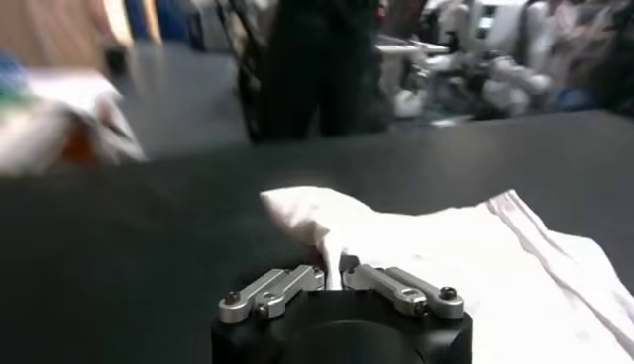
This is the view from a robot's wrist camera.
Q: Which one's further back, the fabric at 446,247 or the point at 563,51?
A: the point at 563,51
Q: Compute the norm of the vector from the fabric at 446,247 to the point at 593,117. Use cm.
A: 63.3 centimeters
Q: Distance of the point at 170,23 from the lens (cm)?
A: 594.3 centimeters
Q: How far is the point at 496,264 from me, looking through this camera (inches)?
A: 12.1 inches
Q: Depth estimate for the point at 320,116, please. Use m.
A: 1.246 meters
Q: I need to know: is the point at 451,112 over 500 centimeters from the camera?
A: nope
